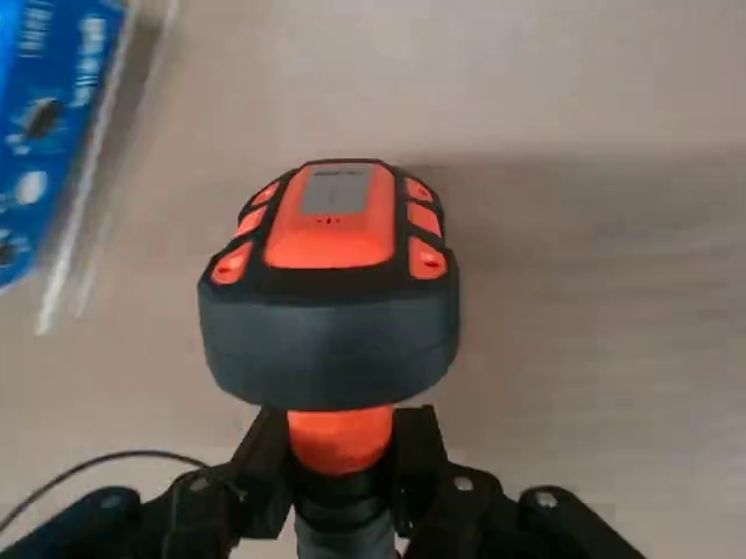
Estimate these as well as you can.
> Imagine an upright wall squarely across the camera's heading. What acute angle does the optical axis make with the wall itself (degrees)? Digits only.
24
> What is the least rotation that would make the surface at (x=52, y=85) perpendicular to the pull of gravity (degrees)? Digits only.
90
